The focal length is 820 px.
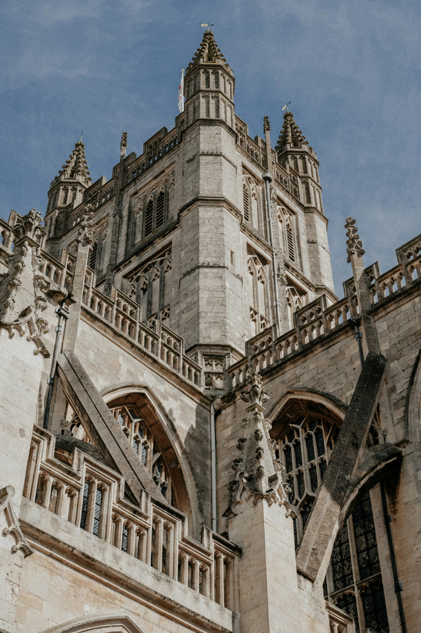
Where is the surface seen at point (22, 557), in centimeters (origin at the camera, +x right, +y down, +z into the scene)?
(-155, 197, 675)

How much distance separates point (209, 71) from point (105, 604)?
24324mm

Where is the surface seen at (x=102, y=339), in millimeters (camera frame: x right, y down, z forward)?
(-1951, 421, 14805)

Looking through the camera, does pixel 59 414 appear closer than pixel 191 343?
Yes

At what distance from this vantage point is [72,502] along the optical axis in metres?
7.95

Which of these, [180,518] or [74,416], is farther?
[74,416]

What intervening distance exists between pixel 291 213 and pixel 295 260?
2.65 metres

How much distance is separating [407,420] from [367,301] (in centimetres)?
284

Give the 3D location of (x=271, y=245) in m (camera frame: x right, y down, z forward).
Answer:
(1.94, -2.28, 26.36)

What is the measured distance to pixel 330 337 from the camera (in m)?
15.2

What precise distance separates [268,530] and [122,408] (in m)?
6.01

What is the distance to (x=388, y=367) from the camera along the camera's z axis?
540 inches

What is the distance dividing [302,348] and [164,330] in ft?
9.65

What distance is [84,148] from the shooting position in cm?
3812

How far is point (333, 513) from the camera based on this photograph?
428 inches

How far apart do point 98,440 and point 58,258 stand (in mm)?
20046

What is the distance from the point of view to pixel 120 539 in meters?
8.25

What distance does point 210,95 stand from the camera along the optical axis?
28.2 m

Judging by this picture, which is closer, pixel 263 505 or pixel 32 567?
pixel 32 567

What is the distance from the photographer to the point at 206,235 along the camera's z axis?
2338 cm

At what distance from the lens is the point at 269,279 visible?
2545 centimetres

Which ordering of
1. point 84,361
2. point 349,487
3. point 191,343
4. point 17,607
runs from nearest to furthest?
point 17,607, point 349,487, point 84,361, point 191,343

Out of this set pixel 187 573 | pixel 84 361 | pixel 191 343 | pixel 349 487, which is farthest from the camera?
pixel 191 343
